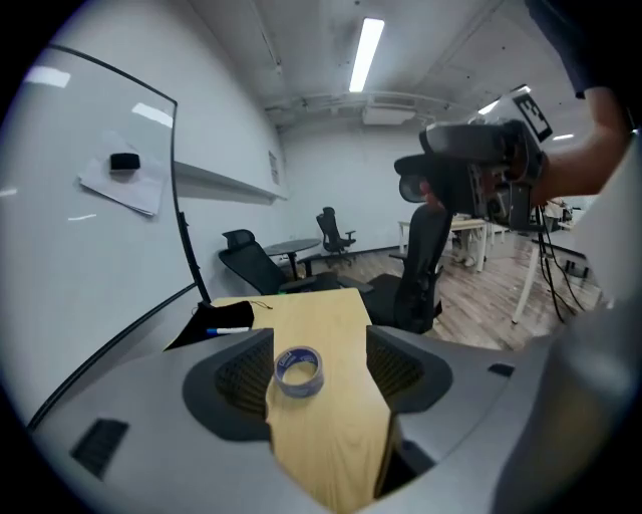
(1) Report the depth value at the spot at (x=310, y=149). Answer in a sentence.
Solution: It's 2.65 meters away.
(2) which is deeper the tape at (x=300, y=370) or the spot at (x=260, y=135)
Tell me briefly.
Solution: Probably the spot at (x=260, y=135).
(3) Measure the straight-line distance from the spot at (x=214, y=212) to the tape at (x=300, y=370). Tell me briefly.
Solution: Roughly 1.24 meters in a straight line.
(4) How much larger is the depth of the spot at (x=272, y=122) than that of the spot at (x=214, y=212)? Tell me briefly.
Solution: 1.12 meters.
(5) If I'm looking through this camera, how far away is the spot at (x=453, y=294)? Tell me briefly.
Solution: 1.34 meters, roughly.
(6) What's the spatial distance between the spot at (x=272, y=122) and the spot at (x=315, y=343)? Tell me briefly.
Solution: Around 3.30 meters, point to point.
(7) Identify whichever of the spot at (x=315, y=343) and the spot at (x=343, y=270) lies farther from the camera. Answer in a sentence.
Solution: The spot at (x=343, y=270) is the farther one.
